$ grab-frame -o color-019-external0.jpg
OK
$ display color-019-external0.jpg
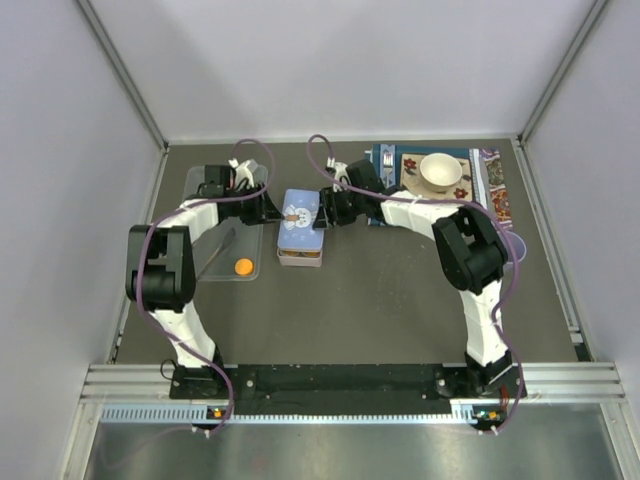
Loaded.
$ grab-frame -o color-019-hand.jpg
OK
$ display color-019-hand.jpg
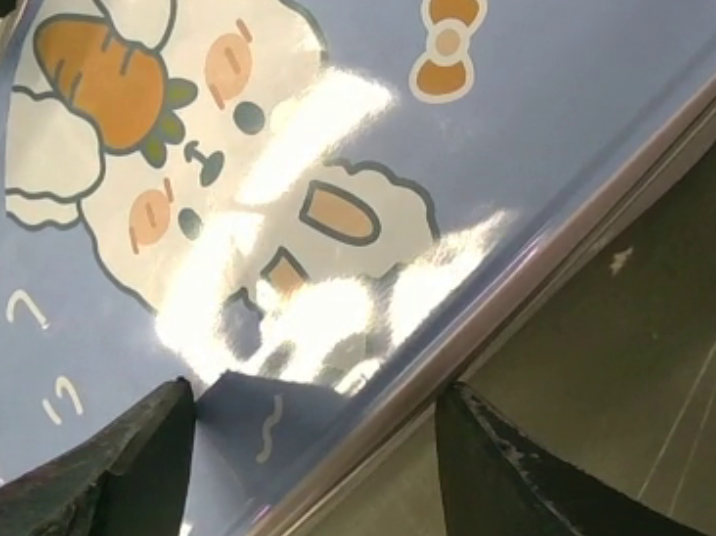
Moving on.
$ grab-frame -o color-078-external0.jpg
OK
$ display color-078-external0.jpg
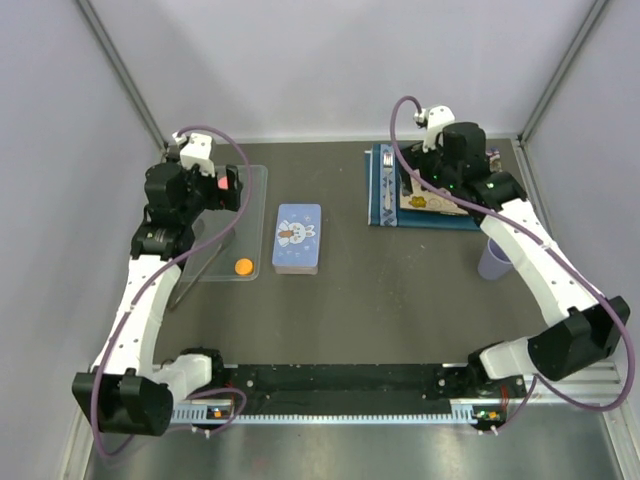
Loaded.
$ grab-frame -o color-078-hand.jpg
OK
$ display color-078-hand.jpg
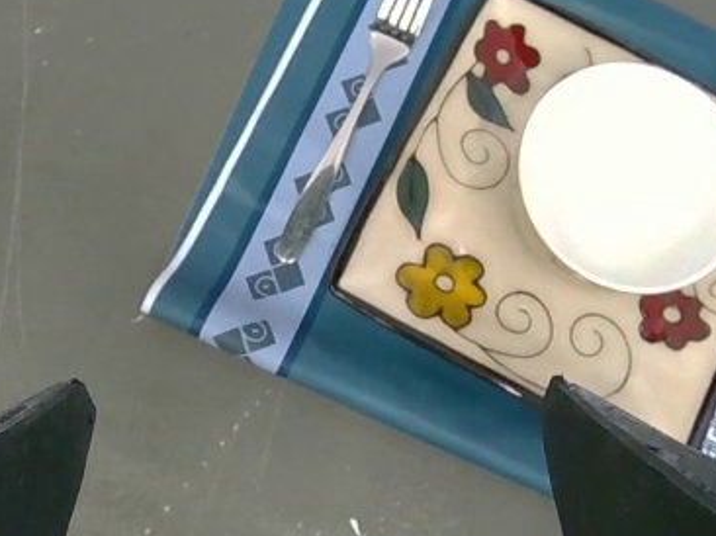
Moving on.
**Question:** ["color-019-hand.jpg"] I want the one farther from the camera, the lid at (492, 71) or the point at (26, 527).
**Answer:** The lid at (492, 71)

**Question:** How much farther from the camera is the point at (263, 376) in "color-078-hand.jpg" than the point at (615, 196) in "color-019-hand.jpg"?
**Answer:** 29.7 centimeters

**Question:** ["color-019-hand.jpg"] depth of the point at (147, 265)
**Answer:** Around 15.5 centimeters

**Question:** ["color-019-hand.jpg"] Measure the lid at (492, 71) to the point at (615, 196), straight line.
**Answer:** Around 2.7 centimeters

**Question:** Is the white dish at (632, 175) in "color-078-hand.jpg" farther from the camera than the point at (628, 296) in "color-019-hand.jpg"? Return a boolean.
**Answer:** True

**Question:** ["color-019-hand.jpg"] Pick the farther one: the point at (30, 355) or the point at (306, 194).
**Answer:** The point at (30, 355)

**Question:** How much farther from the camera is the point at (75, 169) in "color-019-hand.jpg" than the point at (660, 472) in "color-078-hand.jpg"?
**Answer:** 6.5 centimeters

